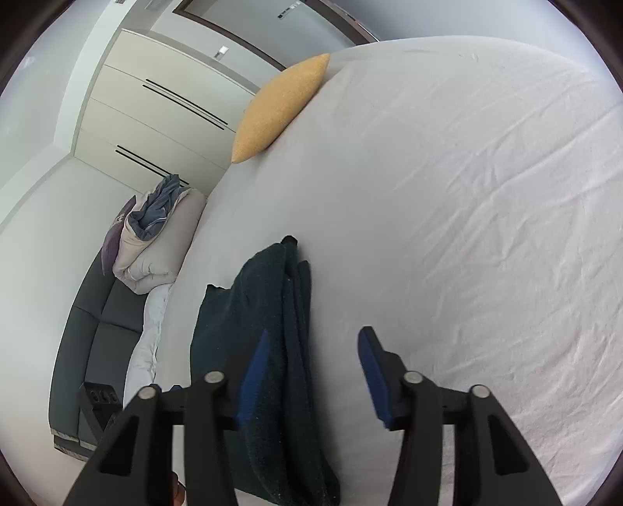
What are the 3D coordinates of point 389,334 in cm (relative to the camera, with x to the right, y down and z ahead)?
(4.4, 3.7, 12.6)

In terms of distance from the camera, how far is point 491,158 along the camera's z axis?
106 mm

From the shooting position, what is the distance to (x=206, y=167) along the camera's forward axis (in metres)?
2.181

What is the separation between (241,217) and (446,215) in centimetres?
44.1

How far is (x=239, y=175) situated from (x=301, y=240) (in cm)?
70.6

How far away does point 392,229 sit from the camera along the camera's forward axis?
0.156 m

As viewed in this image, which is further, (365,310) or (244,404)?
(365,310)

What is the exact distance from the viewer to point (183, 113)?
5.548 ft

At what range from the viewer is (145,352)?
38.60 inches

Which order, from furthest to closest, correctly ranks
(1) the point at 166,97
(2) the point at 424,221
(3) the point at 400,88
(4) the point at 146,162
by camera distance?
(4) the point at 146,162 > (1) the point at 166,97 > (3) the point at 400,88 > (2) the point at 424,221

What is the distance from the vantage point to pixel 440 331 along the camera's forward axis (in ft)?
0.340

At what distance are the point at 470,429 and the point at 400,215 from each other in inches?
5.40

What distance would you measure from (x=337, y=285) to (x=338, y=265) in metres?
0.017

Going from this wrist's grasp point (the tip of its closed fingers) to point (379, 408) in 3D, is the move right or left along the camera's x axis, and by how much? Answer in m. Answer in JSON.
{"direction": "right", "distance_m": 0.023}

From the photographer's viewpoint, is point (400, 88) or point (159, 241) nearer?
point (400, 88)

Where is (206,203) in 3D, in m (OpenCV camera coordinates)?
(-0.739, -0.458, 1.510)

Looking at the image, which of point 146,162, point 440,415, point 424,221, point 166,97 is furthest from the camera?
point 146,162

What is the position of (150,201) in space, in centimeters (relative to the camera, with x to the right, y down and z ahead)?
(-96.5, -40.2, 115.2)

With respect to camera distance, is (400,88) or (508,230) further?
(400,88)

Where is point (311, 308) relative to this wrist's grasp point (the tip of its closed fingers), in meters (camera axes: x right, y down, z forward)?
(-0.001, -0.004, 0.061)

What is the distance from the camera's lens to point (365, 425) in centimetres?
11.4

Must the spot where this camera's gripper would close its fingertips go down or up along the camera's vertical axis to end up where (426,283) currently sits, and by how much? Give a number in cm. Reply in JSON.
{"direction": "up", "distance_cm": 2.8}

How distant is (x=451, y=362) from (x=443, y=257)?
0.057 meters

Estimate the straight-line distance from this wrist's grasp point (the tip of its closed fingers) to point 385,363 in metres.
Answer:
0.052

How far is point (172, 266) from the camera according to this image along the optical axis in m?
1.166

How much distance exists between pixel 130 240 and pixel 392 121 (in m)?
1.370

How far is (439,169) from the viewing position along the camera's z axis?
0.139 meters
